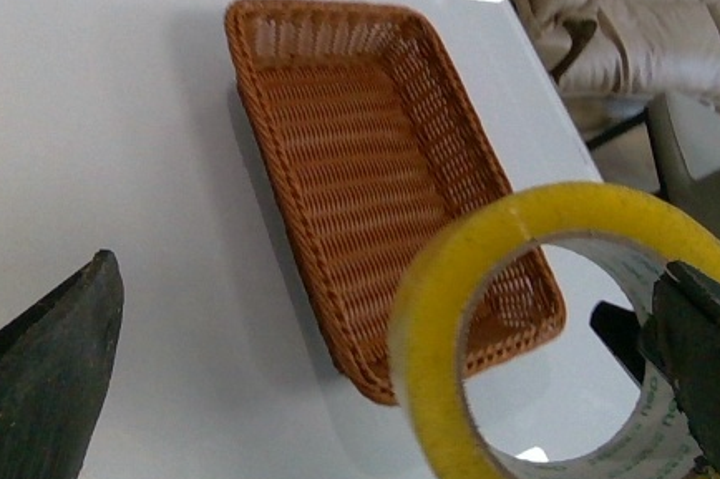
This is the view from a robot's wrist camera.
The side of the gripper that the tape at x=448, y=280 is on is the right.
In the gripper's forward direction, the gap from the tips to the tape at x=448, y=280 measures 33 mm.
